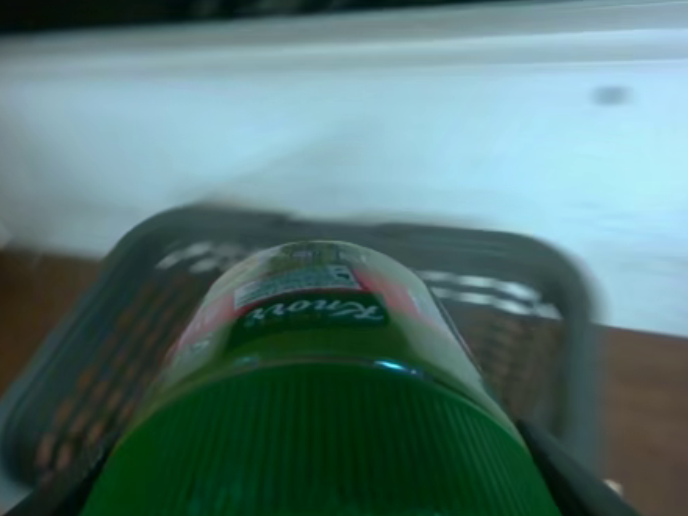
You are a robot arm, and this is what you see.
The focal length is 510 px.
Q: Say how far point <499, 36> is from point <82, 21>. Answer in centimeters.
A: Roughly 49.0 cm in a straight line.
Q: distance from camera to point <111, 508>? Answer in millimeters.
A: Around 59 mm.
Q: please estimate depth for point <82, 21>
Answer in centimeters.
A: It's roughly 60.1 cm from the lens.
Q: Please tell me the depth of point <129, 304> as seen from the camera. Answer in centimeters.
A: Approximately 51.8 cm.
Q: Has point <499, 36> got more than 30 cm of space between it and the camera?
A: yes
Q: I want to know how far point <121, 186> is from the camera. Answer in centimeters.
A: Maybe 75.5 cm.
